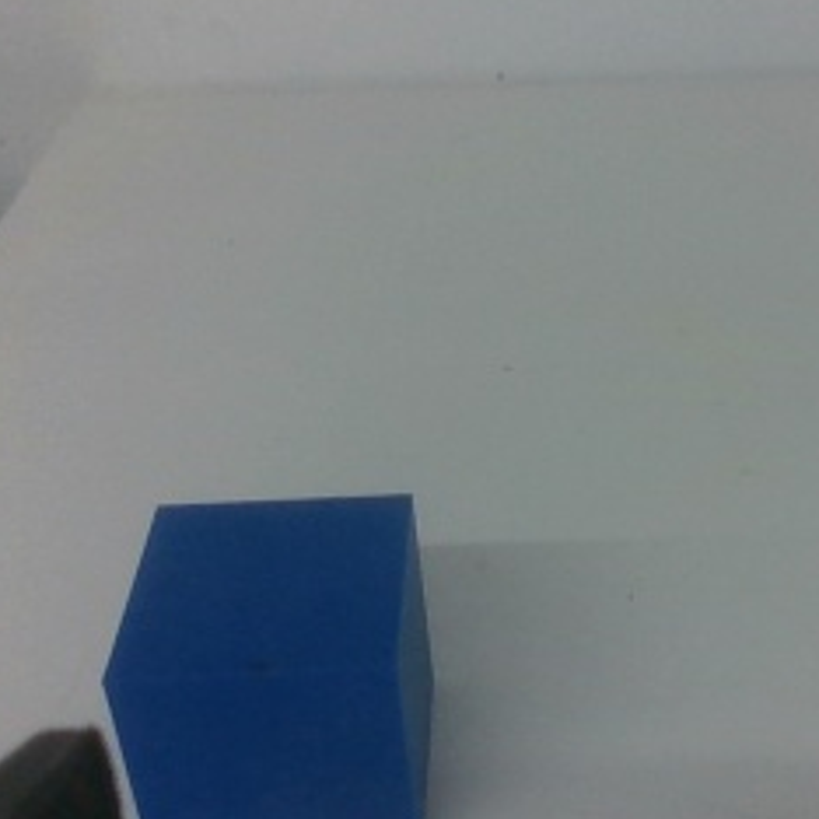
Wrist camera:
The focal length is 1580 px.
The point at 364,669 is 2 inches above the work surface.
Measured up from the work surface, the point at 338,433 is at 0 inches.
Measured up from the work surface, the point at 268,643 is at 2 inches.
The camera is 9 inches above the work surface.
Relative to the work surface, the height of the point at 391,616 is 2 inches.
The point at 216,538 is 2 inches above the work surface.
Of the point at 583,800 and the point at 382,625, the point at 382,625 is higher.
